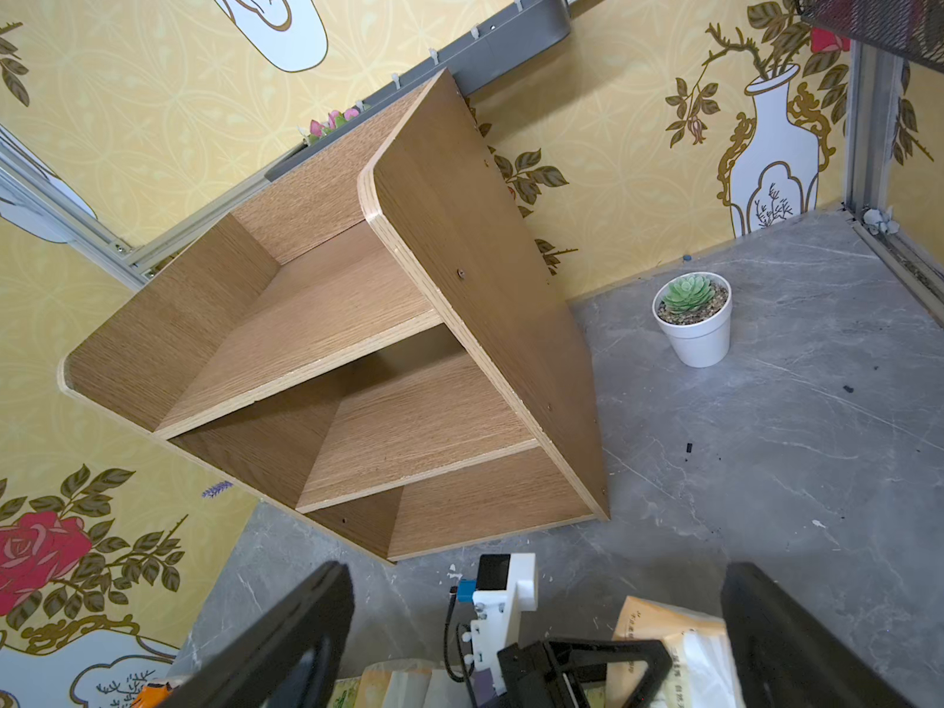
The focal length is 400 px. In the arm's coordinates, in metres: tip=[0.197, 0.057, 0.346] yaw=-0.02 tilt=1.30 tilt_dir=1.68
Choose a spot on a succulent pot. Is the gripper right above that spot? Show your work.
Succulent pot: pixel (701, 343)
Going straight down, the gripper lands: below the image
Offset right in the image ≈ 0.091 m
Offset up in the image ≈ 0.327 m
Image right, in the arm's axes = (cos(yaw), sin(yaw)) = (cos(-0.02), sin(-0.02)) = (1.000, -0.020)
Image up, in the arm's axes = (-sin(yaw), cos(yaw)) = (0.020, 1.000)
Move = offset right × image right + offset up × image up = 0.091 × (1.000, -0.020) + 0.327 × (0.020, 1.000) = (0.098, 0.325) m
New position = tip + move = (0.197, 0.057) + (0.098, 0.325) = (0.295, 0.382) m
Distance to move = √(0.098² + 0.325²) = 0.339 m
Lined up (within 0.02 m)? 0.339 ≥ 0.02, so no
